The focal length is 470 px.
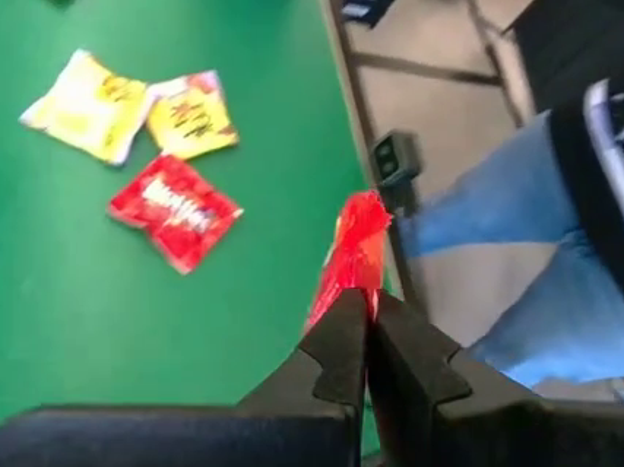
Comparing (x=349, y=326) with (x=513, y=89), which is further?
(x=513, y=89)

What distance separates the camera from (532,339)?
30.87 inches

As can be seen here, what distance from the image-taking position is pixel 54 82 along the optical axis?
1.285 ft

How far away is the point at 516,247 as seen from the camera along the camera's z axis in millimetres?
1702

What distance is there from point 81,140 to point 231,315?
0.18m

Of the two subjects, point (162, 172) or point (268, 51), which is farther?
point (268, 51)

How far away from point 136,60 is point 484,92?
6.400 feet

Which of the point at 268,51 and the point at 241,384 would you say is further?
the point at 268,51

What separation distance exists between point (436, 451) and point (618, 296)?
693 mm

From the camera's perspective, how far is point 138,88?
1.324ft

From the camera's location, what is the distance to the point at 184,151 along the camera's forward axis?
0.41m

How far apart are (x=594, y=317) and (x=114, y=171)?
0.65 meters

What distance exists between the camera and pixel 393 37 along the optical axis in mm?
1944

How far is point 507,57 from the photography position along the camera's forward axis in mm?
2251

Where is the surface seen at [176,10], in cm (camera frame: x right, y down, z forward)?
(-13.5, -22.2, 47.2)

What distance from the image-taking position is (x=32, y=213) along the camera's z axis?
34.9 centimetres

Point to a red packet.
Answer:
[352, 259]

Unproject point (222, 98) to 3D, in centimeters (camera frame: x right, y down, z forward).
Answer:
(-8.5, -13.0, 45.6)
